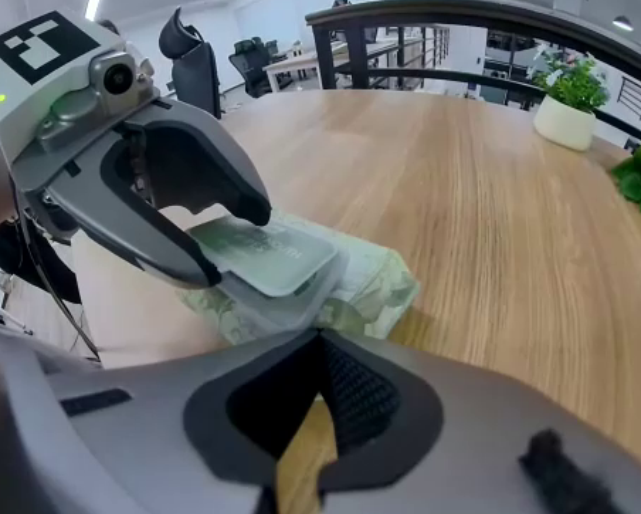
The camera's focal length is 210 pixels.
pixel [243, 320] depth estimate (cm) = 12.9
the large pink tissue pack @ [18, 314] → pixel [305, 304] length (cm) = Not in frame
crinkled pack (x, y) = [366, 287]
